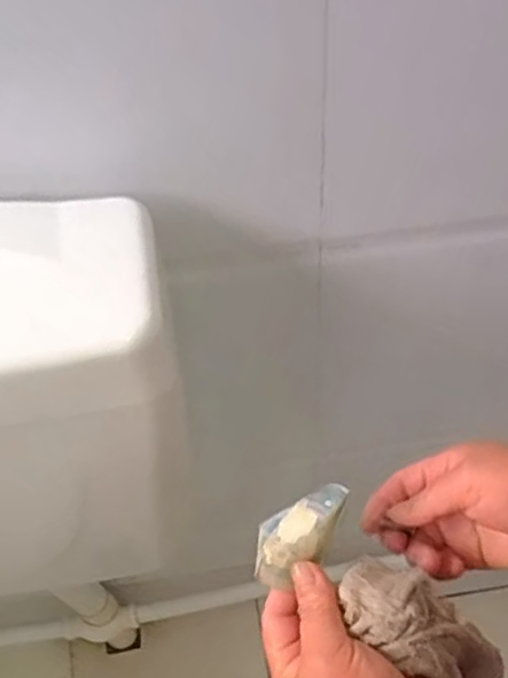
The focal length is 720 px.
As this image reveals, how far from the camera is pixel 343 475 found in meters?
0.822

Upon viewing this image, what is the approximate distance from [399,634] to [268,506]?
57.0 centimetres

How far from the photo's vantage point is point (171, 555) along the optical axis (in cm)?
96.4

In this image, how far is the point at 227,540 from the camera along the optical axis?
37.38 inches

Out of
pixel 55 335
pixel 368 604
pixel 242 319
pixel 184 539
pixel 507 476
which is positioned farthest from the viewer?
pixel 184 539

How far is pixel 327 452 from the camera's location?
806 millimetres

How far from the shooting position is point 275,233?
53.2 cm

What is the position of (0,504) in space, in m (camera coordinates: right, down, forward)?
(-0.185, 0.122, 0.526)

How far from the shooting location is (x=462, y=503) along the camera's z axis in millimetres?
375

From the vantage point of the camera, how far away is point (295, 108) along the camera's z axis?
0.474m

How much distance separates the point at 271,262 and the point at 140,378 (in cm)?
16.9

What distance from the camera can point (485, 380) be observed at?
2.498 feet

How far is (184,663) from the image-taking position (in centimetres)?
107.4

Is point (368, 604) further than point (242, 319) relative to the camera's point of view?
No

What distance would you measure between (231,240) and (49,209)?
122 mm

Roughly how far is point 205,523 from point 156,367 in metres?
0.520

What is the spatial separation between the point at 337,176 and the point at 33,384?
0.234m

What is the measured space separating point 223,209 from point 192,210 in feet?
0.066

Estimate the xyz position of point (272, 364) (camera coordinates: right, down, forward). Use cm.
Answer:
(1.8, 2.8, 68.7)

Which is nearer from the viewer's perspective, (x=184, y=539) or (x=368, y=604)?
(x=368, y=604)

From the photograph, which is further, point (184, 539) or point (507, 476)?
point (184, 539)

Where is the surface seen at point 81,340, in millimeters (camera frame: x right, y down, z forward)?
(-92, 5, 409)

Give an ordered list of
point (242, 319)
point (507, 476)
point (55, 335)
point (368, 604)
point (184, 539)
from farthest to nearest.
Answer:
point (184, 539) → point (242, 319) → point (55, 335) → point (507, 476) → point (368, 604)
